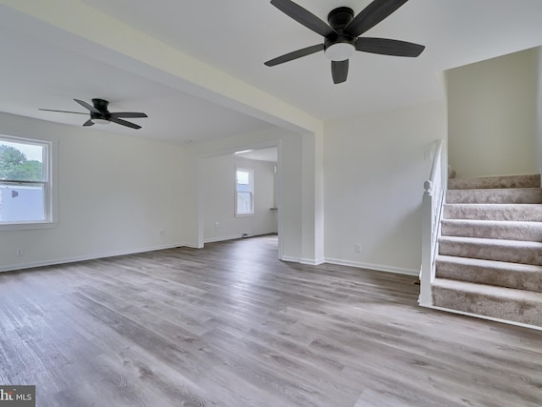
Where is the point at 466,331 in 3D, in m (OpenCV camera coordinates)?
(1.68, 1.10, 2.31)

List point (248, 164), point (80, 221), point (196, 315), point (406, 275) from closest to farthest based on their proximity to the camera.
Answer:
point (196, 315) < point (406, 275) < point (80, 221) < point (248, 164)

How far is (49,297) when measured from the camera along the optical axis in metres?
3.26

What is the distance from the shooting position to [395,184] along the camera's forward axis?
4.10 m

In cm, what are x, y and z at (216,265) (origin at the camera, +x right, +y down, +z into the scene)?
(-96, 110, 485)

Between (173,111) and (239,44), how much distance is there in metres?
2.16

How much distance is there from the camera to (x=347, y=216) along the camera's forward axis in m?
4.59

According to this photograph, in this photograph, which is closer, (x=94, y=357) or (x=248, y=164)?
(x=94, y=357)

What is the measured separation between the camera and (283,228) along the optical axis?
5119mm

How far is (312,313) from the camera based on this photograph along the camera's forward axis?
2.74 m

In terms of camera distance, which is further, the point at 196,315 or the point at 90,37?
the point at 196,315

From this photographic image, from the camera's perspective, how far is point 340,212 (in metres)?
4.66

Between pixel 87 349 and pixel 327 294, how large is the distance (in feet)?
7.90

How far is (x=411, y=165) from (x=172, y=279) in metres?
3.89

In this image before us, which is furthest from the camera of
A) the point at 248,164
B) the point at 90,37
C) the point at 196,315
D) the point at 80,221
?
the point at 248,164

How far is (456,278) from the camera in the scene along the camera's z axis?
2933 mm

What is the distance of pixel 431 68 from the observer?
9.35 ft

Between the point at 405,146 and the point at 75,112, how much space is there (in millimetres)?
4989

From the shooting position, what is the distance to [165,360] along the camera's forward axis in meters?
1.96

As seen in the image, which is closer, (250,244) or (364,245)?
(364,245)

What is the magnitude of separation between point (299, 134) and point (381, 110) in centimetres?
141

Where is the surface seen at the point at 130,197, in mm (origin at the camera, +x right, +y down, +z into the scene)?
(-3057, -127, 5966)

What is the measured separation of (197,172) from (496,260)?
5.88m
